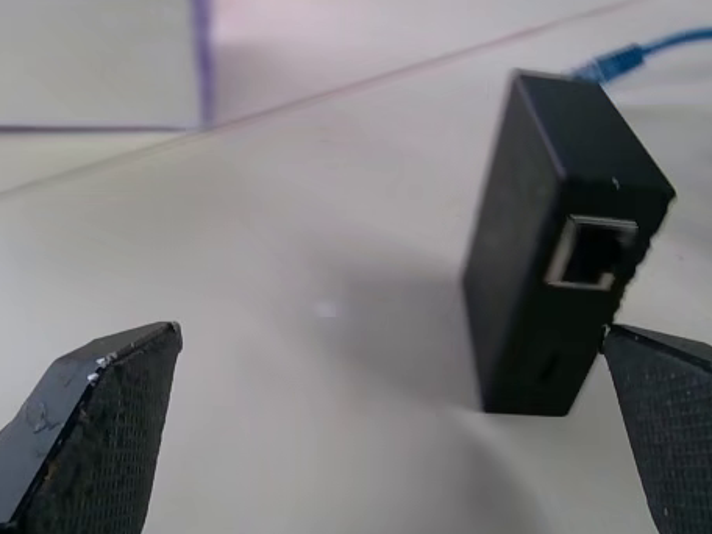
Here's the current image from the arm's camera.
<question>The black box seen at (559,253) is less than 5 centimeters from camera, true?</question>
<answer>no</answer>
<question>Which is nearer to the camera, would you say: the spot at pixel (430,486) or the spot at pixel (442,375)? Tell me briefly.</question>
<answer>Should be the spot at pixel (430,486).</answer>
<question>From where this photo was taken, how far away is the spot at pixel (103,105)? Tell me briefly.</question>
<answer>Around 21.3 centimeters.</answer>
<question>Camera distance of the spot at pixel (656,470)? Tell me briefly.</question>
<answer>Roughly 8.6 centimeters from the viewpoint.</answer>
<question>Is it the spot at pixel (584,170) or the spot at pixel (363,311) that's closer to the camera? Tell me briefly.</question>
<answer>The spot at pixel (584,170).</answer>
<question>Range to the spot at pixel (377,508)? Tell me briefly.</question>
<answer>12.0 centimeters, roughly.</answer>
